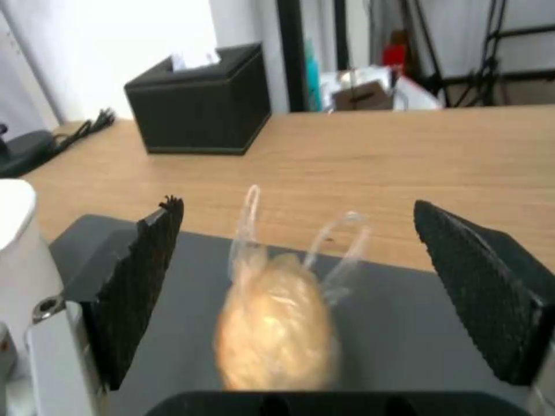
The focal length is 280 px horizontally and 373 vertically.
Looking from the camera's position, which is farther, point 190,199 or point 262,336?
point 190,199

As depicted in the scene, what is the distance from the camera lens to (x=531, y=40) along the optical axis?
74.93 inches

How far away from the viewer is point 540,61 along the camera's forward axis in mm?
1933

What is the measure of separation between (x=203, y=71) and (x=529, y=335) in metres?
0.403

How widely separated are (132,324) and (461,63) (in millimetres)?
2639

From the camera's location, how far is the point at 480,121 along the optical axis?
1.171 feet

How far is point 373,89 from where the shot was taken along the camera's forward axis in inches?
29.68

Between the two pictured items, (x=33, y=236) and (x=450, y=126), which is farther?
(x=450, y=126)

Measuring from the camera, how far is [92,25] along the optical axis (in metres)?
0.565

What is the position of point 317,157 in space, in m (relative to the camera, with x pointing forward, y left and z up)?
(0.375, -0.050, 0.048)

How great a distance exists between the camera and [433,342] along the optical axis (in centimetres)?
18.7

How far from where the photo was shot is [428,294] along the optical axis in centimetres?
21.0

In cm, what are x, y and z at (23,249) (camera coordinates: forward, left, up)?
(21.7, 20.0, -2.6)

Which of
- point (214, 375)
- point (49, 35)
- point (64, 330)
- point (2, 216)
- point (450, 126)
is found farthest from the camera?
point (49, 35)

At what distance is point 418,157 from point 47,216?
1.723ft

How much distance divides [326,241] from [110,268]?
213 millimetres

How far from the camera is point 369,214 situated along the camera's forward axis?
11.17 inches

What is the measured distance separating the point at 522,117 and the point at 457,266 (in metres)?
0.358

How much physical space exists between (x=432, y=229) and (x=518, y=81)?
2.670 metres

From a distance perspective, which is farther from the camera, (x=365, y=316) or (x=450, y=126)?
(x=450, y=126)

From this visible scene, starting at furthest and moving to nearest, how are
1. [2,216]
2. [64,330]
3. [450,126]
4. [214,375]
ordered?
[450,126] → [2,216] → [214,375] → [64,330]

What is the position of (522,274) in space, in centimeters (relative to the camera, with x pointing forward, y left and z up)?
(7.6, -6.6, -1.4)

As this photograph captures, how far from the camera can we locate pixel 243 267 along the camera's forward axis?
183 mm
